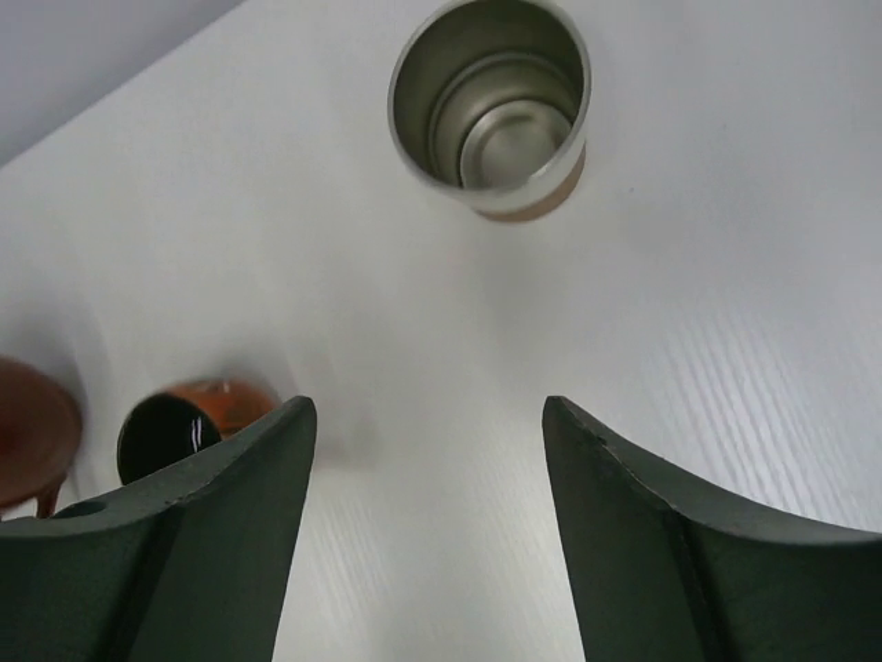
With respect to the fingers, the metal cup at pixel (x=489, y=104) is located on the right.
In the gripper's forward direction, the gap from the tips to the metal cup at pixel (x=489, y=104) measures 17.8cm.
